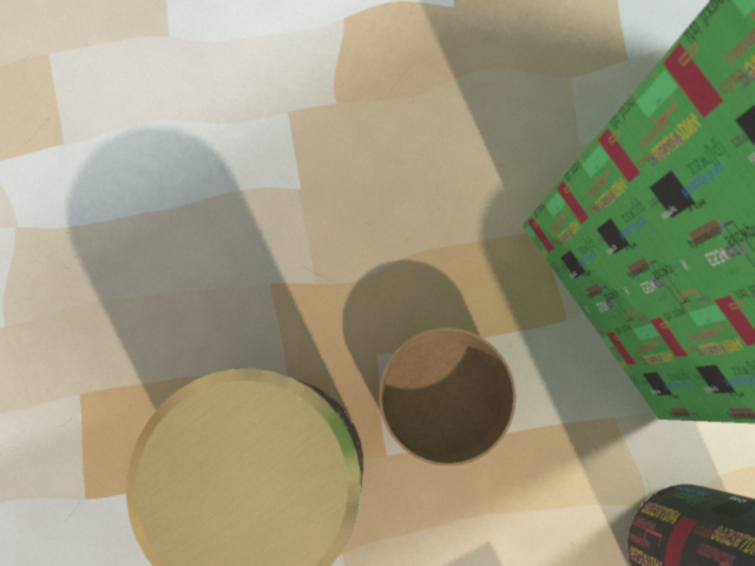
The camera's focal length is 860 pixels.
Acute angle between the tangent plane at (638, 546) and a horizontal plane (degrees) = 90
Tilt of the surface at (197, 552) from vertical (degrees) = 90
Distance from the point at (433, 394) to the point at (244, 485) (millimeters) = 130
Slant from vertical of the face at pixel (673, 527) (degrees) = 0
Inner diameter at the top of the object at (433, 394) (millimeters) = 53
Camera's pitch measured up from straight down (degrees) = 8
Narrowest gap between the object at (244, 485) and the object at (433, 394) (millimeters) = 12
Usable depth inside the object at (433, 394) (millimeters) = 30
